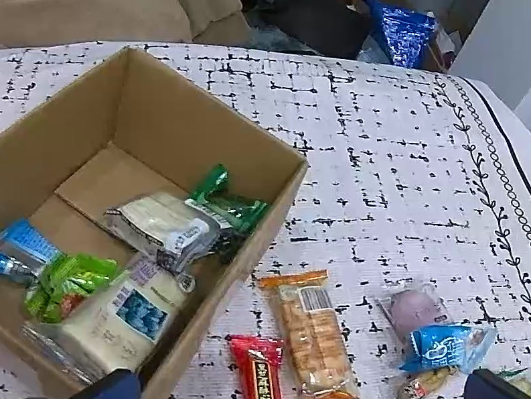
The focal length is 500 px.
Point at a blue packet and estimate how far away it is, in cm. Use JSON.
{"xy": [446, 349], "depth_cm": 31.7}
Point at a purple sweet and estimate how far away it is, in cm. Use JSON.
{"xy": [414, 308], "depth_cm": 35.1}
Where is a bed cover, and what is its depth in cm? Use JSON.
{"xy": [375, 143], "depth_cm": 47.2}
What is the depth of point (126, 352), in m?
0.23
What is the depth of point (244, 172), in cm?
33.4
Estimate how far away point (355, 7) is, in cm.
153.1
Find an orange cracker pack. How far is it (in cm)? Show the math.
Location: (312, 334)
Edge pixels: (283, 349), (341, 332)
Apparent size = √((341 - 283)² + (349 - 332)²) = 60 px
True size ≈ 4.0 cm
Depth = focal length · true size / apparent size = 500 · 4.0 / 60 = 33.3 cm
